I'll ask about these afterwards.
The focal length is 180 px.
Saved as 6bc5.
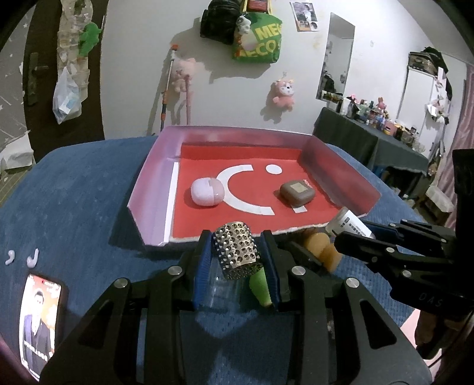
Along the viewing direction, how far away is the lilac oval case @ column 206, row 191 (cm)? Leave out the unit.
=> 23.9
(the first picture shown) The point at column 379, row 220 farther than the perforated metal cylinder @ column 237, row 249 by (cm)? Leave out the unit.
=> 16.3
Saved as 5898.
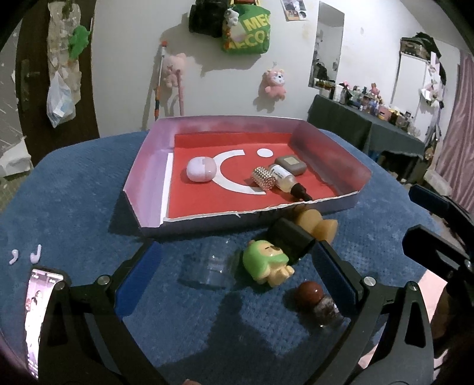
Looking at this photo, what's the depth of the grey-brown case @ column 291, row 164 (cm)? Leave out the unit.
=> 29.9
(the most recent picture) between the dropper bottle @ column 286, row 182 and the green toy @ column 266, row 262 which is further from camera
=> dropper bottle
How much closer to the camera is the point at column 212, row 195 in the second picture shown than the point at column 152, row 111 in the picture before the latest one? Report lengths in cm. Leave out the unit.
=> 95.3
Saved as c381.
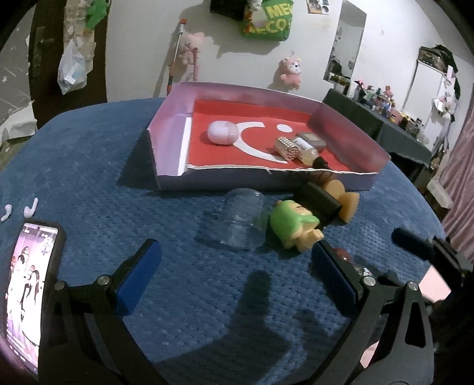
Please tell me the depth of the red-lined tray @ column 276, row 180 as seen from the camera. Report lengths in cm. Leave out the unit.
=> 17.8
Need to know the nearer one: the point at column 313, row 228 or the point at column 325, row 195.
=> point at column 313, row 228
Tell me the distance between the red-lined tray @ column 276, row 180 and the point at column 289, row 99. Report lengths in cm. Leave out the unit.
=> 25.2
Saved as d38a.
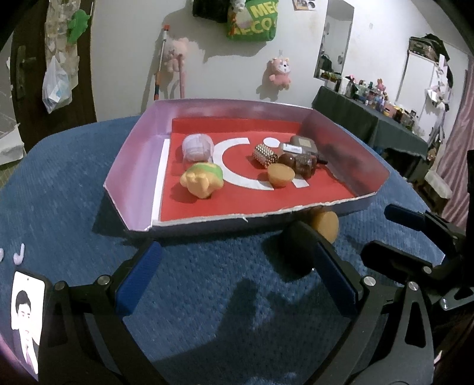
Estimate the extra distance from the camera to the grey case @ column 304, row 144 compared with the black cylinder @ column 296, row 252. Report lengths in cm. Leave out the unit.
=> 15.5
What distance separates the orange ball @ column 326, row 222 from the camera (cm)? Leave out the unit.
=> 16.2
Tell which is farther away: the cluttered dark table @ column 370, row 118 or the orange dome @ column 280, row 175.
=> cluttered dark table
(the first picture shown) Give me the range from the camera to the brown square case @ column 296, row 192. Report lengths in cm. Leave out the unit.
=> 26.8
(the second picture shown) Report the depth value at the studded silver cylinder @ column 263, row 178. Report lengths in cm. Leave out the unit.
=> 26.3
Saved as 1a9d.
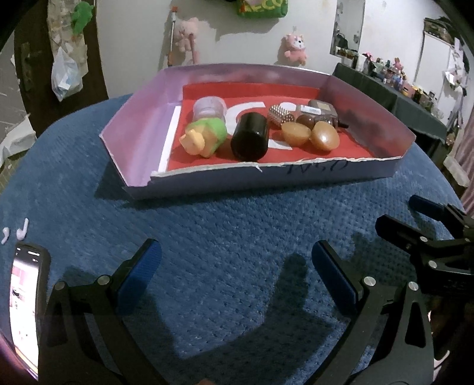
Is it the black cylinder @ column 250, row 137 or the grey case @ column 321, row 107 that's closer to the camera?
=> black cylinder
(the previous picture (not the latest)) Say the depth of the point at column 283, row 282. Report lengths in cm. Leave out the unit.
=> 14.0
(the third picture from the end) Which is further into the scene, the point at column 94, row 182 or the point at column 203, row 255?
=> point at column 94, row 182
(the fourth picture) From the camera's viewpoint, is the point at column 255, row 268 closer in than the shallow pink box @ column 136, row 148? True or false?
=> true
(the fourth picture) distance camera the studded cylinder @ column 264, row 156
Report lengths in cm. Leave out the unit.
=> 25.5
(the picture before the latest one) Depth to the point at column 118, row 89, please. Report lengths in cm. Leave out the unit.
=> 101.4
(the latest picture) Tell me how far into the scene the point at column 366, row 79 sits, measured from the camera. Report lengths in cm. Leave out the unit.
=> 81.7
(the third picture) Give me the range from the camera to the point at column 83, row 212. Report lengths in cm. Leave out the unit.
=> 13.6
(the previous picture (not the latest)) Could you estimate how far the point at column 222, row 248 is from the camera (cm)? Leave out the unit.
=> 16.1
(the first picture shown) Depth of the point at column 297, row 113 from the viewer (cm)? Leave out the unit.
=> 138.5
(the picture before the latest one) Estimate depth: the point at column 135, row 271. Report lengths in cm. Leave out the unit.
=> 7.3
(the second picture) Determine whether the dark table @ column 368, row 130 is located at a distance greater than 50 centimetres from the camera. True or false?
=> true
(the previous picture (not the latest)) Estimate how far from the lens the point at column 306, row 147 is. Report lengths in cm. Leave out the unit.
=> 29.1
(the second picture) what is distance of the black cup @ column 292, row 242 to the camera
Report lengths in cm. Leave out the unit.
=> 16.7
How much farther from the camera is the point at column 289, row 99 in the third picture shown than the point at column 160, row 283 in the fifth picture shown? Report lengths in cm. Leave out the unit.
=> 23.9
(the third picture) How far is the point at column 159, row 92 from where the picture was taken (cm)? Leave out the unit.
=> 117.8
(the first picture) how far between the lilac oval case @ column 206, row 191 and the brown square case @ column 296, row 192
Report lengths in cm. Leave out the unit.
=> 13.4
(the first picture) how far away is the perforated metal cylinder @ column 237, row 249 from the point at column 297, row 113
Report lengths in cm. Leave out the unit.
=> 154.2
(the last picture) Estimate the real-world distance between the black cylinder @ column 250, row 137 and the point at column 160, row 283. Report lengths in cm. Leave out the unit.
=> 13.7
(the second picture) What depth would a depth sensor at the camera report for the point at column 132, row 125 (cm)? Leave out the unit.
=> 123.9
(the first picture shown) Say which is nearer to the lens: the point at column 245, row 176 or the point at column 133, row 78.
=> point at column 245, row 176
